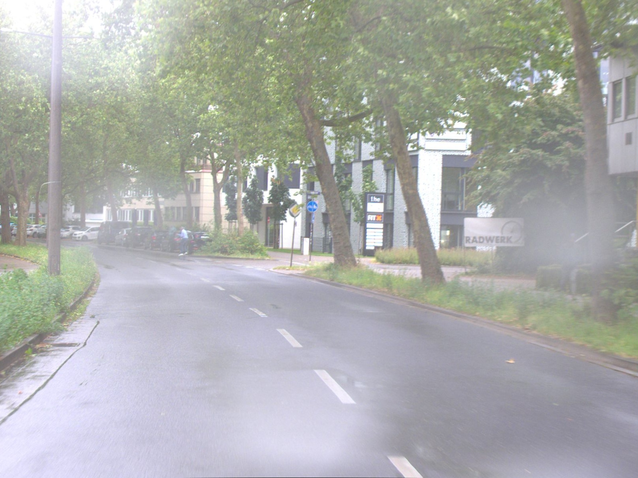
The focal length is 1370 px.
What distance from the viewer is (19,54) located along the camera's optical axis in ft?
246

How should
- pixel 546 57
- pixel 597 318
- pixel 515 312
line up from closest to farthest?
pixel 597 318 → pixel 515 312 → pixel 546 57

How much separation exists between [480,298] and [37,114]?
48.7m

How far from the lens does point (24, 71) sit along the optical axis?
72391 millimetres

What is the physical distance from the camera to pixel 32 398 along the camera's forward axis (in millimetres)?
12487

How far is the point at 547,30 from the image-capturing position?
96.5 feet

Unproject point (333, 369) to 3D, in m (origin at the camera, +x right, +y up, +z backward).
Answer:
(0.17, -1.47, -15.51)

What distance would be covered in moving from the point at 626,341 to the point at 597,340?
0.45 meters

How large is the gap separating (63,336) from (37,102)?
2071 inches

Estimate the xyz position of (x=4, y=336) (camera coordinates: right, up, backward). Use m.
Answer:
(-3.34, -1.03, -14.42)

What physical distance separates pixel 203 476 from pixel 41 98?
213 ft

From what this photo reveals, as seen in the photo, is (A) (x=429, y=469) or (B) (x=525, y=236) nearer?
(A) (x=429, y=469)

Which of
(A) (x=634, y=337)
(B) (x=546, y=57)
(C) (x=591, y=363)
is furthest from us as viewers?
(B) (x=546, y=57)

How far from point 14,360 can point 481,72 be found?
58.6 ft

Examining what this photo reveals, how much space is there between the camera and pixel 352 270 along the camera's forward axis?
4716 cm

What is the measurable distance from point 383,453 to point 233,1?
20.9 meters

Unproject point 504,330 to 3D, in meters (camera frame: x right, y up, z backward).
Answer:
(3.03, -1.49, -22.40)

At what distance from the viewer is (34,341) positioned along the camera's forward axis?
1720cm

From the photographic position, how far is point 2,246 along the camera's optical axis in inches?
3126

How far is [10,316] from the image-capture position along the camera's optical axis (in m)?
15.1

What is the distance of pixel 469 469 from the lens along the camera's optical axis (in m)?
9.09

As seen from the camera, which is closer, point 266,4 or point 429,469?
point 429,469

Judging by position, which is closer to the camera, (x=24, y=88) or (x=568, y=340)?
(x=568, y=340)
